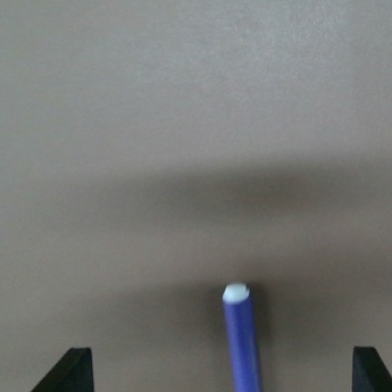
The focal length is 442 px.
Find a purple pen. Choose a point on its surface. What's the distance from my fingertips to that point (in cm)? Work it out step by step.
Where the fingertips would meet: at (223, 357), depth ≈ 16.4 cm
Purple pen: at (242, 369), depth ≈ 25.1 cm
Ahead = object depth - fingertip depth = 25.1 - 16.4 = 8.7 cm
Right of the fingertips ≈ 0.5 cm
Down from the fingertips ≈ 4.0 cm
Straight-line distance = √(ahead² + right² + down²) = √(8.7² + 0.5² + 4.0²) = 9.6 cm
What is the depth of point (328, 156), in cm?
23.4
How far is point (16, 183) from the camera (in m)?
0.242
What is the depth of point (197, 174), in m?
0.238
